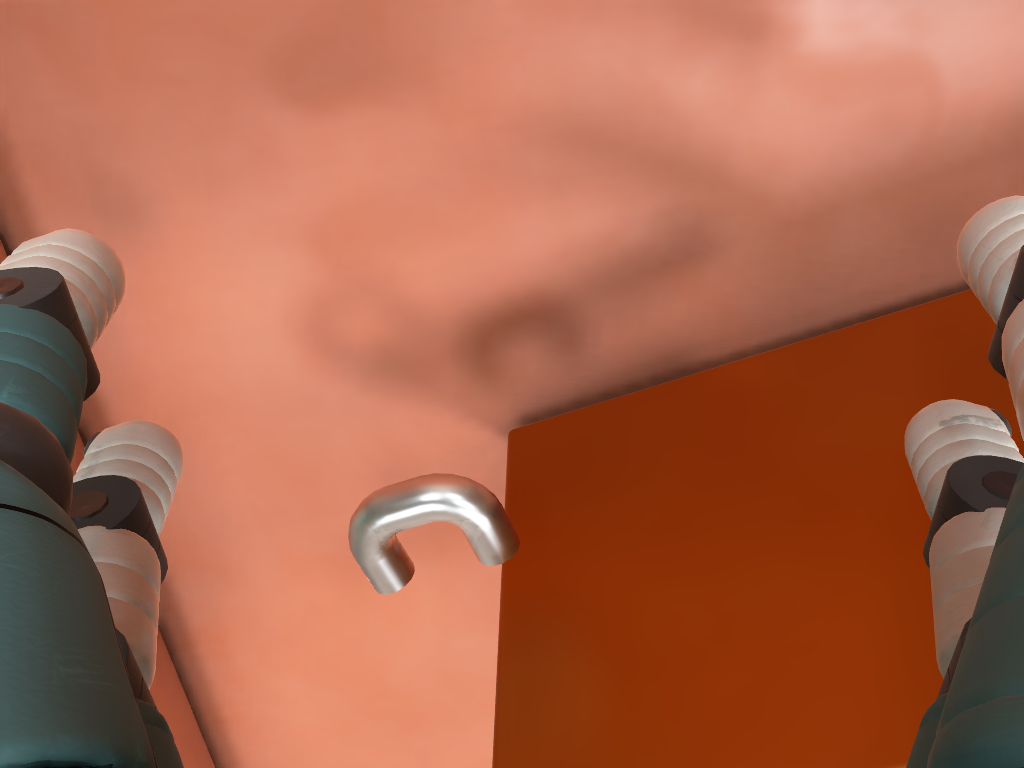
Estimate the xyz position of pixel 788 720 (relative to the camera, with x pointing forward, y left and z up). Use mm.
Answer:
(129, -45, -55)

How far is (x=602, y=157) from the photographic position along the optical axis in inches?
7.64

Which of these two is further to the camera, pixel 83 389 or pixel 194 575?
pixel 194 575

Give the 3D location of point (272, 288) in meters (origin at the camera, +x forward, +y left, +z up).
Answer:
(0.215, 0.065, 0.026)

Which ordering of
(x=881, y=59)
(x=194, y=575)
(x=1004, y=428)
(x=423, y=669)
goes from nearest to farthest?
1. (x=1004, y=428)
2. (x=881, y=59)
3. (x=194, y=575)
4. (x=423, y=669)

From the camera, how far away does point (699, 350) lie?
22.2cm

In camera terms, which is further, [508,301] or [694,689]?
[508,301]

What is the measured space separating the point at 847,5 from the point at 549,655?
154mm

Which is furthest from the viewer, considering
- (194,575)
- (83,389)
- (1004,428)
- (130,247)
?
(194,575)

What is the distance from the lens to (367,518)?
0.534 ft

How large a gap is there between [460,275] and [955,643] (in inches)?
5.71

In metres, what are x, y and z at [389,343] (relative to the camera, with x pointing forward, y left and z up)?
(0.223, 0.034, 0.011)

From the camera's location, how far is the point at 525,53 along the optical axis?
0.182 metres

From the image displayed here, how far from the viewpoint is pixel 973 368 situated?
0.179 m

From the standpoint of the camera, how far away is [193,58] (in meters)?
0.184

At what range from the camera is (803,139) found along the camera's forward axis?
0.191 metres

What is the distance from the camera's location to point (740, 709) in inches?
5.26

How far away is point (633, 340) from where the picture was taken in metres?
0.221

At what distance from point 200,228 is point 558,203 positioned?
0.093m

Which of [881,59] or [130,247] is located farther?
[130,247]

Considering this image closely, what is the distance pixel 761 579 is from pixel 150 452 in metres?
0.116

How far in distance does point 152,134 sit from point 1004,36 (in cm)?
19.9

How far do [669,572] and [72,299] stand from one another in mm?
119
